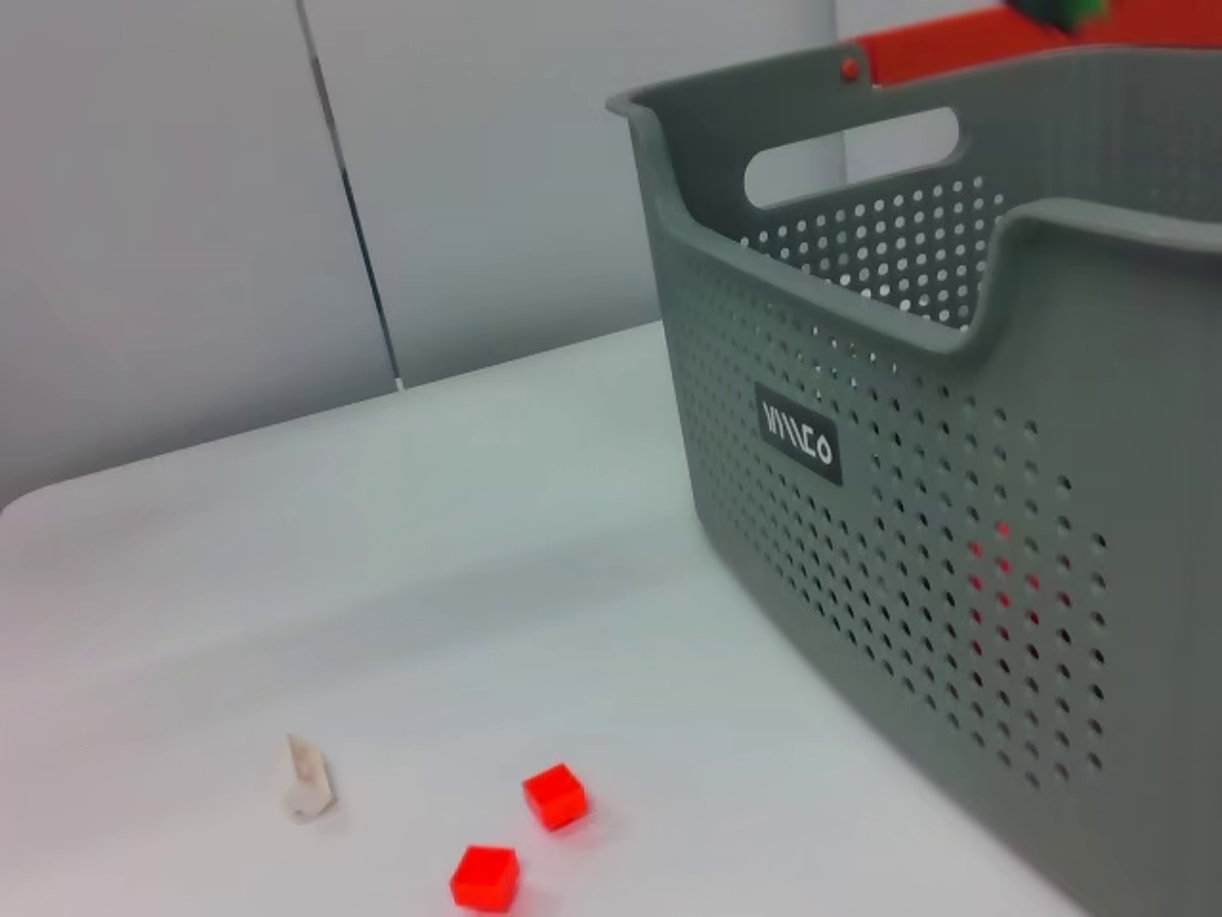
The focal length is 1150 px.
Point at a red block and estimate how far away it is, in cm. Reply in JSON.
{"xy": [485, 877], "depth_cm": 35.0}
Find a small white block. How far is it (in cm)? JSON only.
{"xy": [308, 797], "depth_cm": 41.8}
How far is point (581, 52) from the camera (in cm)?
78.8
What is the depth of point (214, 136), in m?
0.74
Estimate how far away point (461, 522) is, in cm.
59.1
